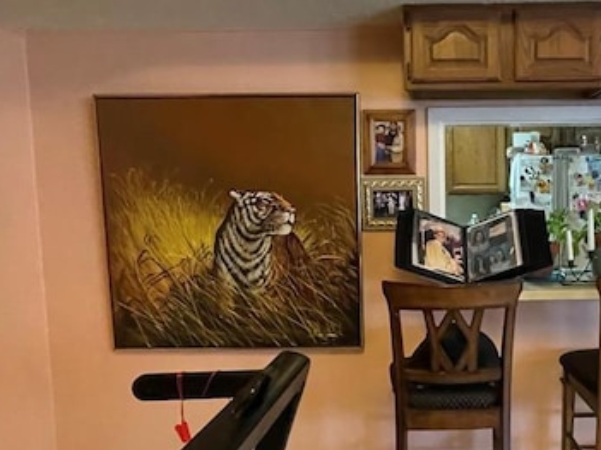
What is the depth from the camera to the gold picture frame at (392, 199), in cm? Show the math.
Opposite edges: (361, 203), (424, 203)
Real size parallel to the image plane ~ 26.1 cm
Size in pixels = 424 - 361 = 63 px
Focal length ~ 560 px
Depth = focal length * real size / size in pixels = 560 * 26.1 / 63 = 232.0 cm
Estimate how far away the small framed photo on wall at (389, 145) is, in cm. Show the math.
Opposite edges: (389, 109), (389, 174)
Real size parallel to the image plane ~ 26.8 cm
Size in pixels = 174 - 109 = 65 px
Depth = focal length * real size / size in pixels = 560 * 26.8 / 65 = 230.9 cm
